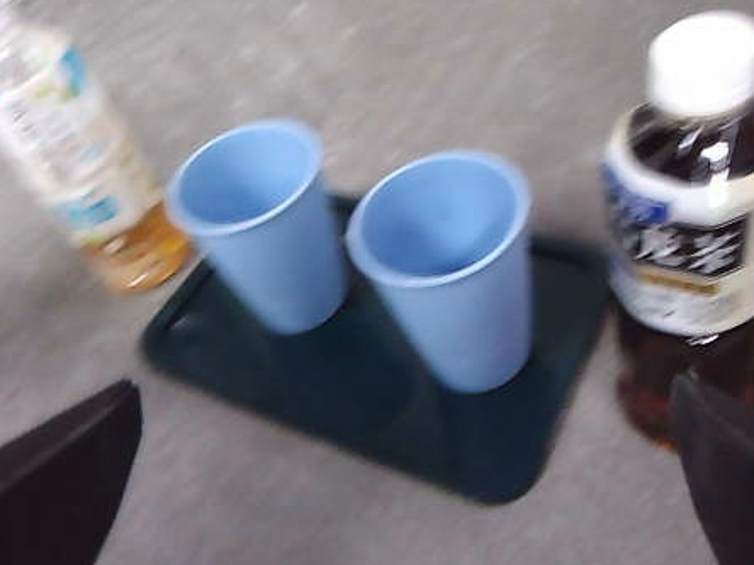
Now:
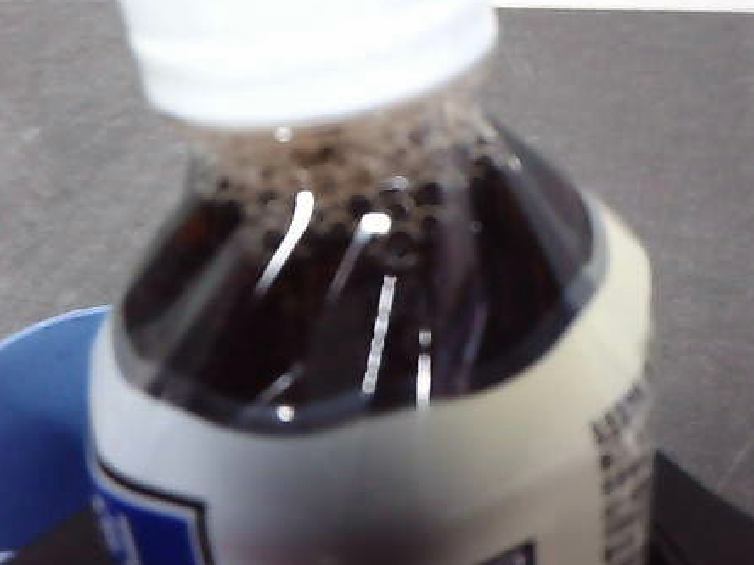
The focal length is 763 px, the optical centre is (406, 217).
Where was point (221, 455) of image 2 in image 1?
moved
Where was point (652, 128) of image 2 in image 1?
out of view
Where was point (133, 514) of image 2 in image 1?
on the gripper
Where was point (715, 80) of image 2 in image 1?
out of view
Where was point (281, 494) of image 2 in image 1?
moved
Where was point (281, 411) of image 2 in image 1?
moved
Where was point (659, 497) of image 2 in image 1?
on the gripper
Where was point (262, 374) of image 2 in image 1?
moved
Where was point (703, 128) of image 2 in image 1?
out of view
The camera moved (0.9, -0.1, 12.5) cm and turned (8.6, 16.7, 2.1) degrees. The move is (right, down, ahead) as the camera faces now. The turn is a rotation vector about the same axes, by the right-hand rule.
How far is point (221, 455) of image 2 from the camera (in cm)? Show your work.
Same point in image 1: it moved, so can't triangulate
Depth by eye ≈ 6.1 cm
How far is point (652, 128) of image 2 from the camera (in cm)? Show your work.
Same point in image 1: out of view, so can't triangulate
Depth by eye ≈ 49.4 cm
